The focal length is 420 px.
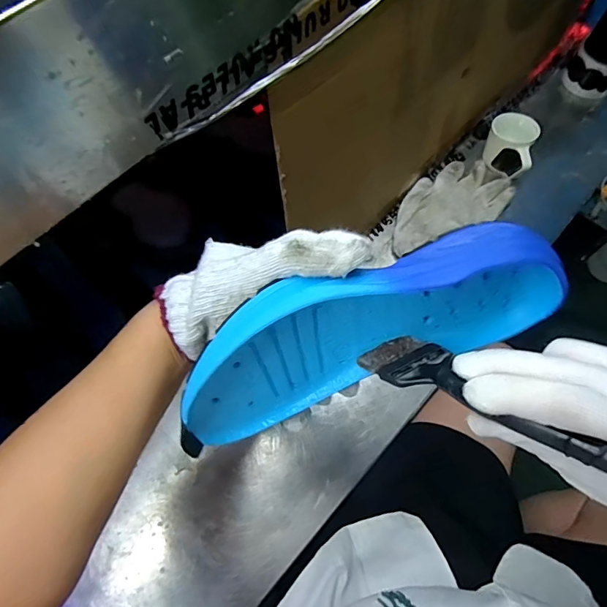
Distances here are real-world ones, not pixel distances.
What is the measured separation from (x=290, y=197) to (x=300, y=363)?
0.644 ft

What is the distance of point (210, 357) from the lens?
0.225 metres

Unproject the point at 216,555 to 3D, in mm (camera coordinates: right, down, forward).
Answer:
(-98, 285, 480)

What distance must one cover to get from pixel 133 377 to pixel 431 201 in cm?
49.3

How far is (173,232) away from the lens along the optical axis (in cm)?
54.7

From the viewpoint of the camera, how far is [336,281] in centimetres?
23.3

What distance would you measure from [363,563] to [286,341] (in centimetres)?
24.6

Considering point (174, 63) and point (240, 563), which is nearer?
point (174, 63)

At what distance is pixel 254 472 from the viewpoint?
50.6 cm

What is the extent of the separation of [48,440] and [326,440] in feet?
1.110

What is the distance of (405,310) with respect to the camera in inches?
10.39

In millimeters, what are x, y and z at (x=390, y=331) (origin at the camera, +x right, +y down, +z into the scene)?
(56, 18, 272)

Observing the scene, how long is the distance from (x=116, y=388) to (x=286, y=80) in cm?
23.7

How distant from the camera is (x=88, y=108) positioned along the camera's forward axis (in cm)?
20.2

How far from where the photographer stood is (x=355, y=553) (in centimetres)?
38.1

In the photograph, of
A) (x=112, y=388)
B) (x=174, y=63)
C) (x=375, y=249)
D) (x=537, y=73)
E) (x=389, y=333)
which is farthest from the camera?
(x=537, y=73)

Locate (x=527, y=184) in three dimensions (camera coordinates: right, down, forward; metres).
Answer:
(0.349, -0.185, 0.661)

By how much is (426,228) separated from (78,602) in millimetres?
635

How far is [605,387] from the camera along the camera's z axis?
0.659 ft

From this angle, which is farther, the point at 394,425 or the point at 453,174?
the point at 453,174

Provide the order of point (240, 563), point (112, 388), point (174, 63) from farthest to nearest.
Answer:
1. point (240, 563)
2. point (112, 388)
3. point (174, 63)

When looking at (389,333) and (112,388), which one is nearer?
(112,388)

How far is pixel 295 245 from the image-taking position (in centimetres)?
22.4
